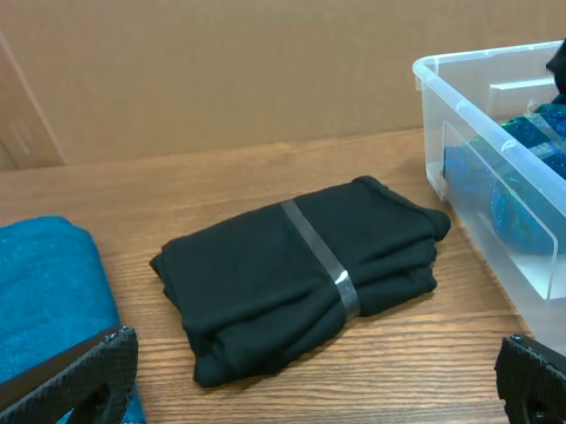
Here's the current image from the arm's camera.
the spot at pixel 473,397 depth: 23.2 cm
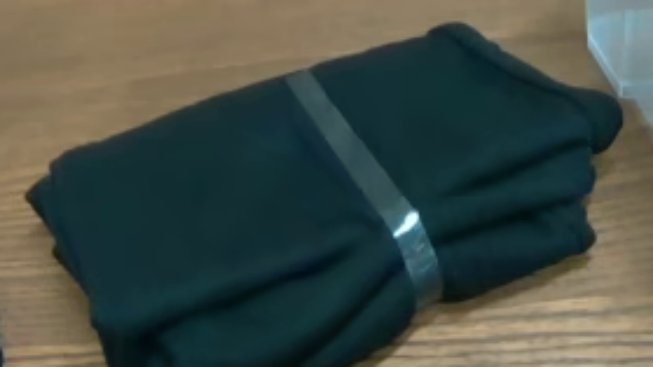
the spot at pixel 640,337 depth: 28.6 cm
